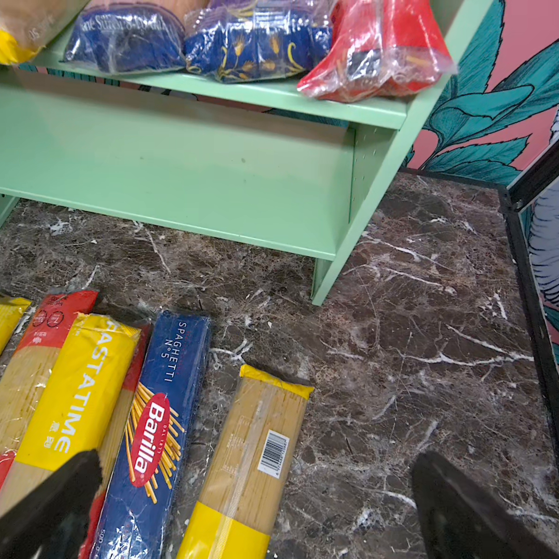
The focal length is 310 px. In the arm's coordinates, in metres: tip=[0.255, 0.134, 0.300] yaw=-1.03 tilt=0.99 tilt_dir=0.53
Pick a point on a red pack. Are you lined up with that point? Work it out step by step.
Red pack: pixel (142, 348)
Going straight down, the gripper lands at: (248, 478)
Error right in the image ≈ -0.127 m
Error up in the image ≈ 0.128 m
Image right, in the arm's axes = (cos(yaw), sin(yaw)) = (cos(-1.03), sin(-1.03)) = (0.515, -0.857)
Image up, in the arm's axes = (-sin(yaw), cos(yaw)) = (0.857, 0.515)
Move = error right × image right + error up × image up = -0.127 × (0.515, -0.857) + 0.128 × (0.857, 0.515) = (0.044, 0.175) m
Target = tip + move = (0.255, 0.134) + (0.044, 0.175) = (0.299, 0.309) m
Distance to move = √(0.044² + 0.175²) = 0.180 m
Lined up (within 0.02 m)? 0.180 ≥ 0.02, so no
